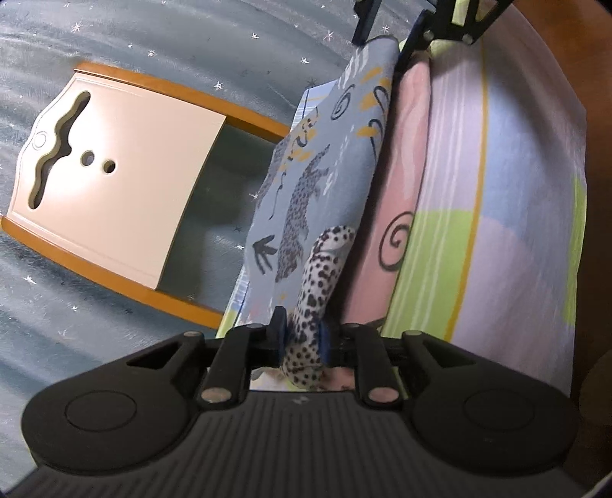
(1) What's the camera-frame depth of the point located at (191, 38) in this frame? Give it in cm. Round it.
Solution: Roughly 49 cm from the viewpoint.
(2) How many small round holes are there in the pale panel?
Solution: Two
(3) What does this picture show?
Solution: A black gripper holds grey-blue and pink patterned fabric over a pastel striped sheet, beside a pale panel with wooden edges and a grey-blue star-patterned surface.
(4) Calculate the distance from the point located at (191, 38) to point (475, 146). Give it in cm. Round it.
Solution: The distance is about 65 cm.
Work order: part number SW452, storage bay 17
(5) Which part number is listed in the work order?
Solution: SW452
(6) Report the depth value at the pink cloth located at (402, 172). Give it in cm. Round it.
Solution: It's about 15 cm away.
